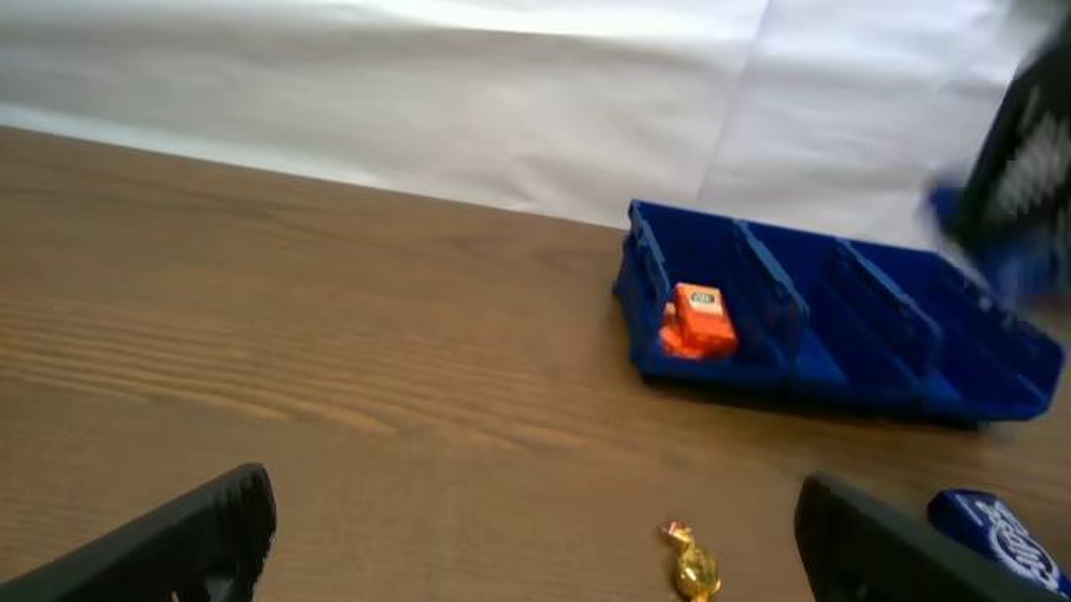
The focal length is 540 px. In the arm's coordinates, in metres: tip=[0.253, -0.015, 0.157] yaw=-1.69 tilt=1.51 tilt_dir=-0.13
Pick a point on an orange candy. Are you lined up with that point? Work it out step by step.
Orange candy: pixel (700, 318)
Where the gripper would land if it went straight down: below the image
Gap right in the image: about 0.134 m
Gap up in the image: about 0.278 m
Image right, in the arm's axes = (cos(yaw), sin(yaw)) = (cos(-1.69), sin(-1.69)) = (-0.119, -0.993)
Image up, in the arm's axes = (-sin(yaw), cos(yaw)) = (0.993, -0.119)
Move = gap right * image right + gap up * image up = 0.134 * (-0.119, -0.993) + 0.278 * (0.993, -0.119) = (0.260, -0.166) m
New position = tip + move = (0.253, -0.015) + (0.260, -0.166) = (0.513, -0.181) m
Distance to move = sqrt(0.260^2 + (-0.166)^2) = 0.308 m
Lined up (within 0.02 m)? 0.308 >= 0.02, so no
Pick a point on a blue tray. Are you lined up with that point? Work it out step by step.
Blue tray: pixel (837, 383)
Where the gripper would land if it went straight down: below the image
Gap right in the image: about 0.234 m
Gap up in the image: about 0.249 m
Image right, in the arm's axes = (cos(yaw), sin(yaw)) = (cos(-1.69), sin(-1.69)) = (-0.119, -0.993)
Image up, in the arm's axes = (-sin(yaw), cos(yaw)) = (0.993, -0.119)
Move = gap right * image right + gap up * image up = 0.234 * (-0.119, -0.993) + 0.249 * (0.993, -0.119) = (0.219, -0.262) m
New position = tip + move = (0.253, -0.015) + (0.219, -0.262) = (0.472, -0.277) m
Distance to move = sqrt(0.219^2 + (-0.262)^2) = 0.341 m
Lined up (within 0.02 m)? 0.341 >= 0.02, so no
